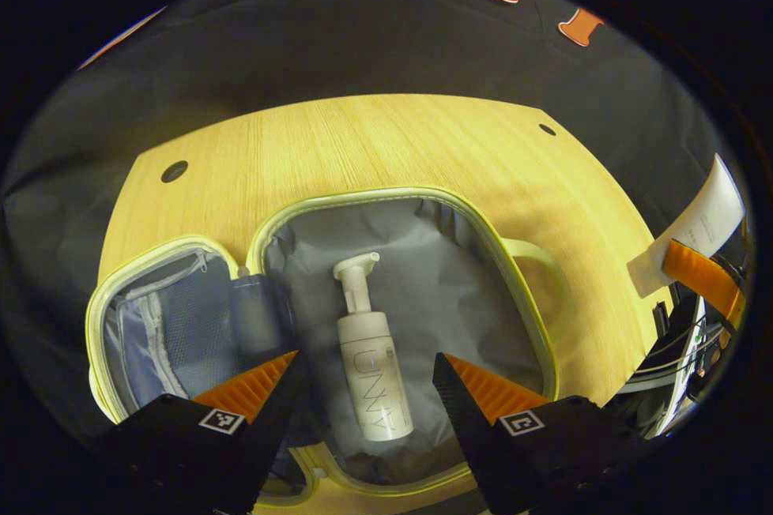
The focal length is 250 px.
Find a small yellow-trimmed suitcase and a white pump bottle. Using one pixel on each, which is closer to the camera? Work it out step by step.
Small yellow-trimmed suitcase: at (194, 316), depth ≈ 19.9 cm
White pump bottle: at (376, 391), depth ≈ 17.1 cm
Depths: 17.1 < 19.9
Closer to the camera: white pump bottle
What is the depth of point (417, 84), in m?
0.428
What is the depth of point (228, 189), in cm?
32.1
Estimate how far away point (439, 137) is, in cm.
39.8
